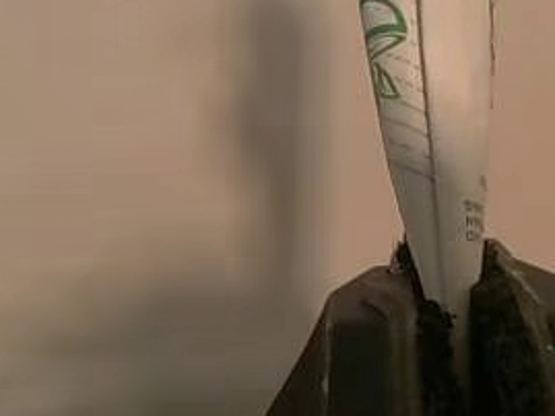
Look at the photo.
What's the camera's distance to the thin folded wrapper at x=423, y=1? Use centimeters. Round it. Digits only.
9
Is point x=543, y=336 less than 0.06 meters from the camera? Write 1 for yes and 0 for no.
0
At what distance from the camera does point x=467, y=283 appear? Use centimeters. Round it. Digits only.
8
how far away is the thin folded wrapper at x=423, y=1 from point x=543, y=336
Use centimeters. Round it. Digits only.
4
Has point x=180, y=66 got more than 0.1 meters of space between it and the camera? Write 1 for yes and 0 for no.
1
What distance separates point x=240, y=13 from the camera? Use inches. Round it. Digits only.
11
